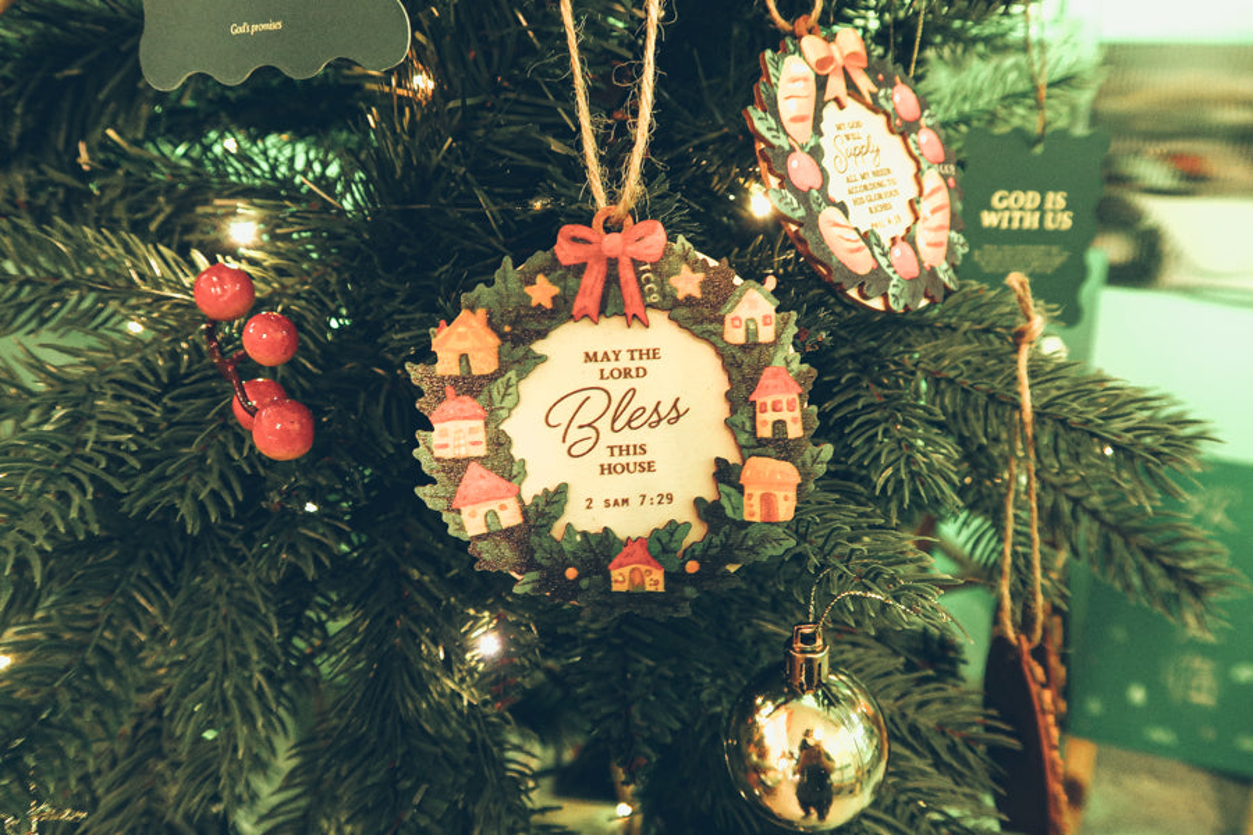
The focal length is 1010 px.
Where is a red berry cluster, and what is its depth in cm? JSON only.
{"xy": [265, 350], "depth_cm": 21.6}
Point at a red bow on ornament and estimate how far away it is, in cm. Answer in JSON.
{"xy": [599, 256], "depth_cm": 21.6}
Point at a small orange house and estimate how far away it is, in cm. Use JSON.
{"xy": [486, 501], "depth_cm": 21.9}
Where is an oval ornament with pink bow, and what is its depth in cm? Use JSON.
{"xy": [620, 420], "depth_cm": 22.2}
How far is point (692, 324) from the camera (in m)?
0.220
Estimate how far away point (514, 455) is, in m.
0.221
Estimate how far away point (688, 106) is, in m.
0.263
